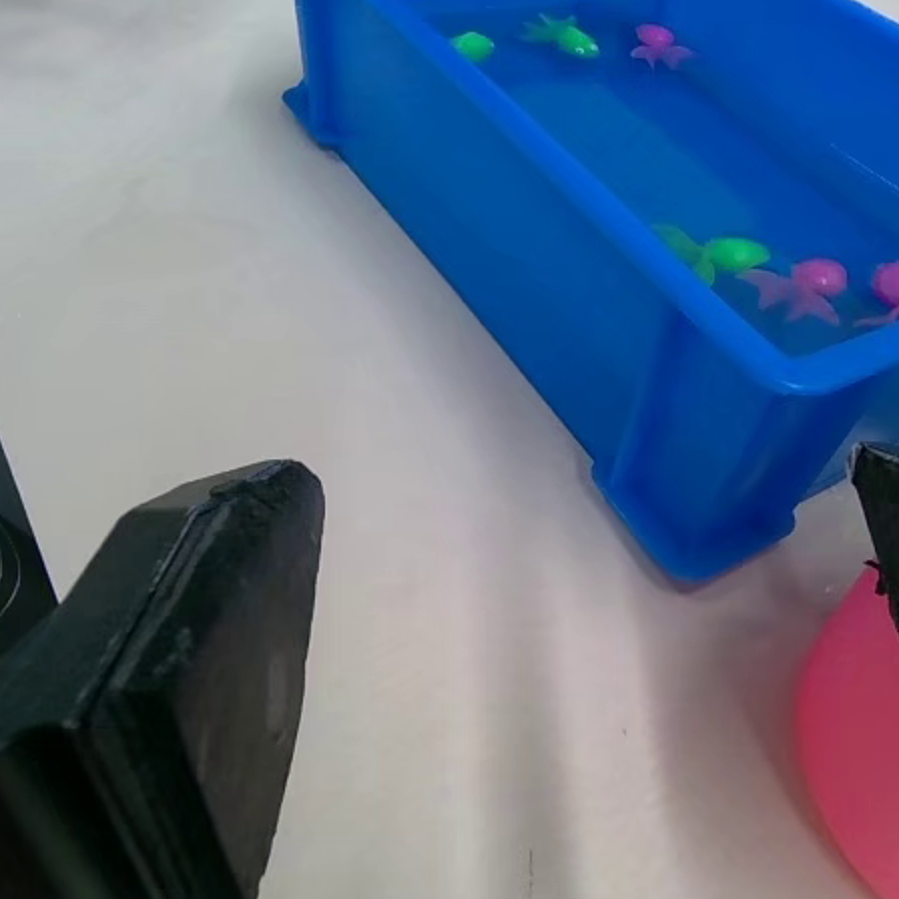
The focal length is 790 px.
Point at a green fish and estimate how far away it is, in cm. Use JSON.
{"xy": [564, 35], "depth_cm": 37.5}
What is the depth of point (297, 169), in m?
0.314
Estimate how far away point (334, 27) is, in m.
0.270
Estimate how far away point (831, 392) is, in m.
0.157
